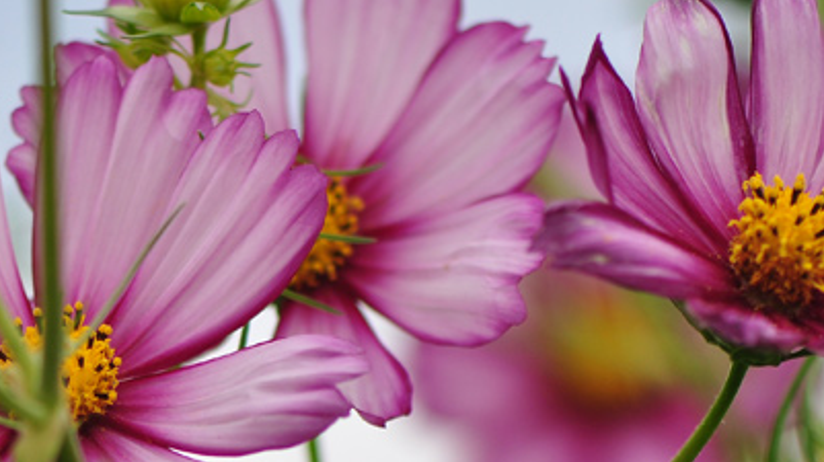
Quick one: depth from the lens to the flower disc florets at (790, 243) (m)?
0.282 meters

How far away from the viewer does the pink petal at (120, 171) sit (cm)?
28.2 centimeters

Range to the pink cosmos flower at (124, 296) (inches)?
11.4 inches

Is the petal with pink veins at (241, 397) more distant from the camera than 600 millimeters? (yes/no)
No

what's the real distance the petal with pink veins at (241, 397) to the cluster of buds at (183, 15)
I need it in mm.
52 millimeters

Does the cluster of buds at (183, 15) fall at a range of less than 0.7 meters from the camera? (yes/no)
Yes

